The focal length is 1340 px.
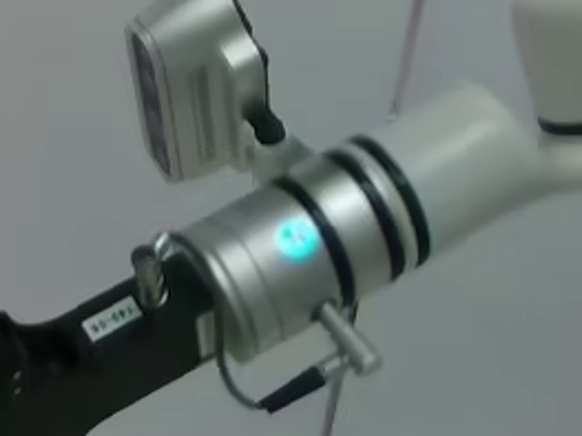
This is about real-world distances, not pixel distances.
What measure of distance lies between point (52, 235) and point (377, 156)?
451mm

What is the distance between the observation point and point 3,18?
955 mm

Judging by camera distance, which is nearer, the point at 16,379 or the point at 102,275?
the point at 16,379

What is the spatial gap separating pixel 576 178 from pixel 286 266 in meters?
0.129

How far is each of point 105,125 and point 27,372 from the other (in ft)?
1.485

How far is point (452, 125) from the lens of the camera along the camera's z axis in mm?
543

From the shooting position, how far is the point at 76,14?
93.9 cm

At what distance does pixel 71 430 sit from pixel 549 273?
0.401 m

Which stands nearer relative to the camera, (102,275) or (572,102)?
(572,102)

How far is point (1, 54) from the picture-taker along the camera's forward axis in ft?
3.128

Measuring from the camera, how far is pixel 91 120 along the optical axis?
931 mm

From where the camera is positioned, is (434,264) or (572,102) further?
(434,264)

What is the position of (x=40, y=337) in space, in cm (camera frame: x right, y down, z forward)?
(-9.4, 4.5, 50.2)

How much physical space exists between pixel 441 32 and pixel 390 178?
14.17 inches

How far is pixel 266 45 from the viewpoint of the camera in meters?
0.898

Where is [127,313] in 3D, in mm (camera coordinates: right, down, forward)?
(-62, 36, 506)

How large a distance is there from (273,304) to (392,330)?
0.362 m

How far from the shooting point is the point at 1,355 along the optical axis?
1.616ft

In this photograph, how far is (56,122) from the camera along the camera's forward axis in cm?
93.8

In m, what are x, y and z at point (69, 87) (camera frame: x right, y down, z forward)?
(-0.153, -0.091, 0.937)

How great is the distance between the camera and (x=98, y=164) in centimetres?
92.8
